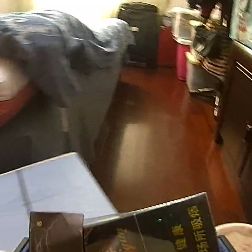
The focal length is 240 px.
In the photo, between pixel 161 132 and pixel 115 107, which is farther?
pixel 115 107

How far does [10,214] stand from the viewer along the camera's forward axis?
282 millimetres

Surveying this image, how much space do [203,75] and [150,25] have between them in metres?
0.951

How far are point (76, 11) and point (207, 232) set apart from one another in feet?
9.985

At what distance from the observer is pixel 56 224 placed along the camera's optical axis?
0.312 feet

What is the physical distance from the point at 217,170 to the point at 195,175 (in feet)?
0.455

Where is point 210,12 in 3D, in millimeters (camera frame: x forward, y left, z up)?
(1421, -559, 797)

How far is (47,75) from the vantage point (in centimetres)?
43.2

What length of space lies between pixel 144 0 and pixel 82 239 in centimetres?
295.1

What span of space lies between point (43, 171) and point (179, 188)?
0.817m

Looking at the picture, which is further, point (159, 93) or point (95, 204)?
point (159, 93)

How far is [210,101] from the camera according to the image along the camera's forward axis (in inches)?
75.89

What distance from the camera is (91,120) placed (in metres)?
0.945

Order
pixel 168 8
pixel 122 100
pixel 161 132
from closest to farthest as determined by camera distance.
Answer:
pixel 161 132, pixel 122 100, pixel 168 8

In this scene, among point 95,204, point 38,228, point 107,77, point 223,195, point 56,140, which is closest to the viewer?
point 38,228

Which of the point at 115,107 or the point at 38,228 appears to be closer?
the point at 38,228

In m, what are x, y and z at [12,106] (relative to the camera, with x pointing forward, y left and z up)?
(0.412, 0.212, 0.044)

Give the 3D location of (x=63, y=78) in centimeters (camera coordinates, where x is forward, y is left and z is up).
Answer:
(45.6, 12.1, 9.8)

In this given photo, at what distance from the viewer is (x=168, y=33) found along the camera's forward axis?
8.173 feet

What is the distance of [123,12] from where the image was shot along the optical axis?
2440 mm

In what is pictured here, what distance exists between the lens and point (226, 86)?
1271 millimetres

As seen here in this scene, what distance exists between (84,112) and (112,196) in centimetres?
39.8

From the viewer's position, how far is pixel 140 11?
7.842ft
